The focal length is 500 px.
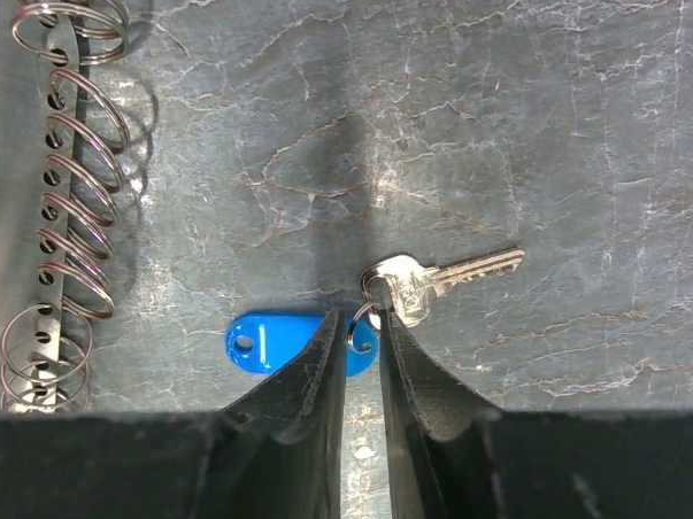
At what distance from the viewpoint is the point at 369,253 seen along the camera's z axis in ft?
0.503

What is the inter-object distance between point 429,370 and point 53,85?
114mm

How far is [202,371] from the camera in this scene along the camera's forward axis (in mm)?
164

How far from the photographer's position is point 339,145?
0.139m

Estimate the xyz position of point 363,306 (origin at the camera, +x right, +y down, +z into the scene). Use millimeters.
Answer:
(6, 15, 160)

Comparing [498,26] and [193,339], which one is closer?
[498,26]

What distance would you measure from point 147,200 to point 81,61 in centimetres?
3.7

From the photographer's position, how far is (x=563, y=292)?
16.6 centimetres

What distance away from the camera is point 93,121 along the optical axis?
0.131 m

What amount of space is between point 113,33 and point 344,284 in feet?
0.298

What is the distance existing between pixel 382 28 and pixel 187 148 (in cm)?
6.1

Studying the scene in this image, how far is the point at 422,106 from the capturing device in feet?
0.450

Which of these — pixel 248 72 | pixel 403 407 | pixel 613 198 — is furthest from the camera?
pixel 613 198

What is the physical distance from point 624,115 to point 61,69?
0.154m

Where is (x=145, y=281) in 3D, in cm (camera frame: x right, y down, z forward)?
(-6.0, 0.7, 15.0)

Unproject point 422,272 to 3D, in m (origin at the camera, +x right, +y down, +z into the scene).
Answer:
(0.024, 0.004, 0.157)

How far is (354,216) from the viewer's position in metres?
0.148

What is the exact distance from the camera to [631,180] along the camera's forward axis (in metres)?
0.152

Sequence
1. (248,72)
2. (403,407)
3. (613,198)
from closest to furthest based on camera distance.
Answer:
1. (403,407)
2. (248,72)
3. (613,198)

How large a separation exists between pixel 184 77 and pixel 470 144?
80 mm

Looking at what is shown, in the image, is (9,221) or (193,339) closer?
(9,221)

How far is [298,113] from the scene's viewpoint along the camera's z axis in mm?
135

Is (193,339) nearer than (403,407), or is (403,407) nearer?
(403,407)
